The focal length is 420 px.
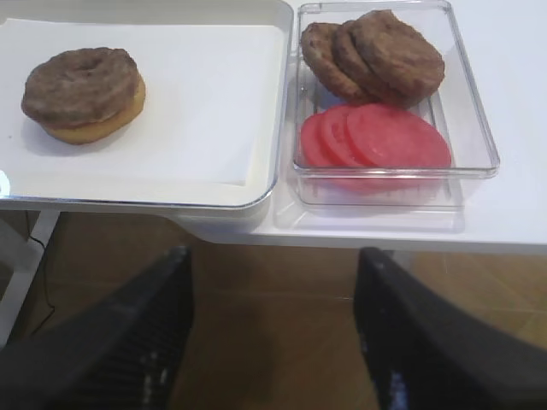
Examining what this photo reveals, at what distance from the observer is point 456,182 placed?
0.32 meters

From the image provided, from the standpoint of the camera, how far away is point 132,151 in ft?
1.16

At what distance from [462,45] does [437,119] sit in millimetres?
64

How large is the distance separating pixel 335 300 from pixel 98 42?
84.5 centimetres

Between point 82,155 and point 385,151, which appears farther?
point 82,155

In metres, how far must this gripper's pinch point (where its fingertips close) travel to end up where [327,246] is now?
0.19

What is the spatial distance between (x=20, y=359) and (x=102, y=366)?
0.01m

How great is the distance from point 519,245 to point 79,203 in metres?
0.31

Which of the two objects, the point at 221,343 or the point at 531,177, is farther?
the point at 221,343

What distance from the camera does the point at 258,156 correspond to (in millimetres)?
344

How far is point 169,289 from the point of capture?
9.9 cm

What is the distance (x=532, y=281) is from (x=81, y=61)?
1.11m

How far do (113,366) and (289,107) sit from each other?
0.33 metres

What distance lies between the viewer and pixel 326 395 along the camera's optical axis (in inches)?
37.50

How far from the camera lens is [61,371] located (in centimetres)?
5.6

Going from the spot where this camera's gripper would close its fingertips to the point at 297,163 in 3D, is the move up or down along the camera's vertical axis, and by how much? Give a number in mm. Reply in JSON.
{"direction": "up", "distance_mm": 45}

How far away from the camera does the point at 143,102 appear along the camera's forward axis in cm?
37.0

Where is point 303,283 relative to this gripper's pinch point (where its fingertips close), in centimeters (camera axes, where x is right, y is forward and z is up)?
(7.5, 98.9, -21.7)

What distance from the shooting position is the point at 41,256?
46.66 inches

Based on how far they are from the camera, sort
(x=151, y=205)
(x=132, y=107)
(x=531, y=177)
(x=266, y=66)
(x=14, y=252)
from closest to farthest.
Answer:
(x=151, y=205), (x=531, y=177), (x=132, y=107), (x=266, y=66), (x=14, y=252)

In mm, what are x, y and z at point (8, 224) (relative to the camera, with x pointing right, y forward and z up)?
(-678, 1065, -81)

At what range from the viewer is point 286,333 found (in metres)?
1.04

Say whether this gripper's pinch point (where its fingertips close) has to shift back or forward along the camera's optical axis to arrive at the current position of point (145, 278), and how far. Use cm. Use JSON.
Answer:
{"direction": "back", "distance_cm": 2.7}

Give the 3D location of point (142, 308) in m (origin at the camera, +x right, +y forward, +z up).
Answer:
(-0.026, 0.082, -0.023)

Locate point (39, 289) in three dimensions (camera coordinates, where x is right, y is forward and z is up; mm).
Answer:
(-640, 1140, -263)

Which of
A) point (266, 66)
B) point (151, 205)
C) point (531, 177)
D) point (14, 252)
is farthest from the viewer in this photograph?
point (14, 252)

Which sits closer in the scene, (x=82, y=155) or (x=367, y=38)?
(x=367, y=38)
